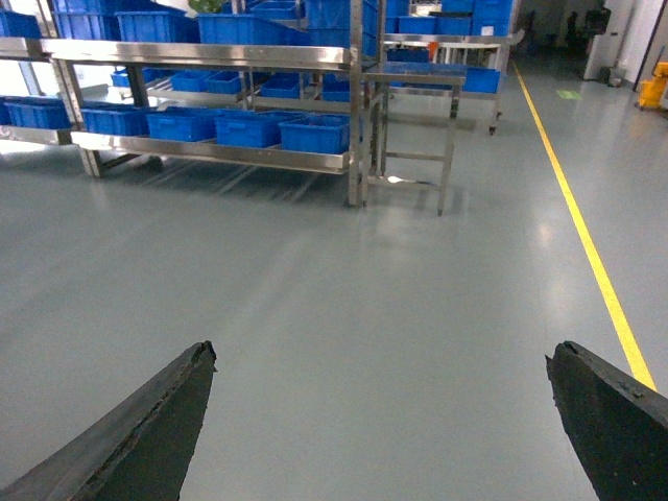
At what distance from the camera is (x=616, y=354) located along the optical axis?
4.929 ft

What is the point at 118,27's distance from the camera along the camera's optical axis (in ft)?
7.905

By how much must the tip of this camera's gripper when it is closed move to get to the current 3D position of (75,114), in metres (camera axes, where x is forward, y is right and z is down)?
(2.653, -1.756, -0.979)

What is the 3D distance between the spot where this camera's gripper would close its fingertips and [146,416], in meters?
0.052

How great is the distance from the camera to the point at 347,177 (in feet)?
9.925

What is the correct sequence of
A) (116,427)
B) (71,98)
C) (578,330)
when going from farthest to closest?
(71,98)
(578,330)
(116,427)

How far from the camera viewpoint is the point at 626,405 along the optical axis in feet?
0.254

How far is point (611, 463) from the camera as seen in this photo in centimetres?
8.1

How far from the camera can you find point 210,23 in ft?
7.223

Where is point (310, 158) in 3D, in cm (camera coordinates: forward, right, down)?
(234.3, -17.0, -56.4)

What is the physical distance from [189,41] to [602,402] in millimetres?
2756

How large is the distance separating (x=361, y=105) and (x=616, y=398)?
2498 millimetres

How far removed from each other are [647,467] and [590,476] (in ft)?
0.058

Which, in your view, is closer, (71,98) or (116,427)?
(116,427)

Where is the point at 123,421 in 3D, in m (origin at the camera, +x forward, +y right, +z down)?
(0.072, -0.037, 0.028)

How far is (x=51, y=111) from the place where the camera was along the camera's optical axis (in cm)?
275.6

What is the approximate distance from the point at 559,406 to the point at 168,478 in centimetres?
8.6

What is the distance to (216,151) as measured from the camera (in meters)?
2.492

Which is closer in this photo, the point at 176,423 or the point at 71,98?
the point at 176,423

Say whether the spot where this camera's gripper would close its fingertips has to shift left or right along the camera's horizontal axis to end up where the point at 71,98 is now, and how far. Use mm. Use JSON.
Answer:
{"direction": "left", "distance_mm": 1755}

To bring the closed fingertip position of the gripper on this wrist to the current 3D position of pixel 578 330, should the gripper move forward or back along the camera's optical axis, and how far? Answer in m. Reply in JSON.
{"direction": "forward", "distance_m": 1.507}

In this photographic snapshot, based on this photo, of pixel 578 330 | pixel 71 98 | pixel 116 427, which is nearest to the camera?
pixel 116 427

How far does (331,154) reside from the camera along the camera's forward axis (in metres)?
2.306

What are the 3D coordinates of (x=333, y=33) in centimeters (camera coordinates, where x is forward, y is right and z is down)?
(244.1, -4.4, -131.6)

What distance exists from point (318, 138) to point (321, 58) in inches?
15.92
